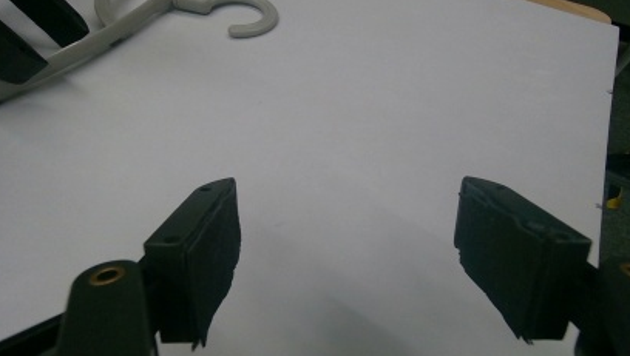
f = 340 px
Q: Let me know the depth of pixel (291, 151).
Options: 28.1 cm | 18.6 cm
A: 18.6 cm
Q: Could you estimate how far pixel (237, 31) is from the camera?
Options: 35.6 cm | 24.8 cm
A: 24.8 cm
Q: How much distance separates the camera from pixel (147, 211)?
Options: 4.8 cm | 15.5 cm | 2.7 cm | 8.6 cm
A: 15.5 cm
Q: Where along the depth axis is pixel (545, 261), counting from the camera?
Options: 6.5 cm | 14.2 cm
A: 6.5 cm
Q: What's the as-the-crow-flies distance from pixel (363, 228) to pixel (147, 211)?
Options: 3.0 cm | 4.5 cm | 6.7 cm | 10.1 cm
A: 10.1 cm
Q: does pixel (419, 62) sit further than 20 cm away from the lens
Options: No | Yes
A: Yes
